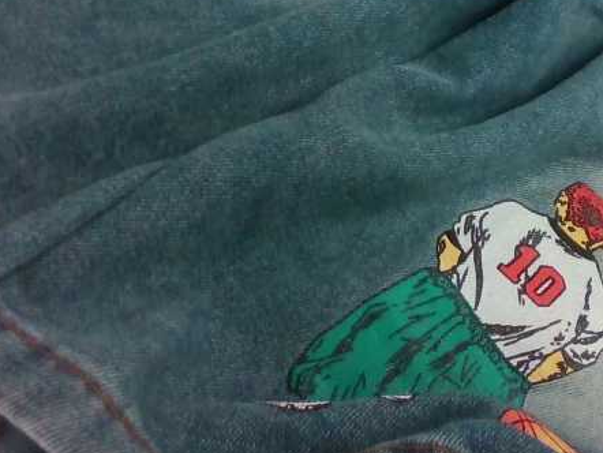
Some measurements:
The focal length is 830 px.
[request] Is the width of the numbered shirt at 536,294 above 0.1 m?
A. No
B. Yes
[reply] A.
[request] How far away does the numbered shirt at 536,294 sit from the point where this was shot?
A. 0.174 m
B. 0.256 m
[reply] B.
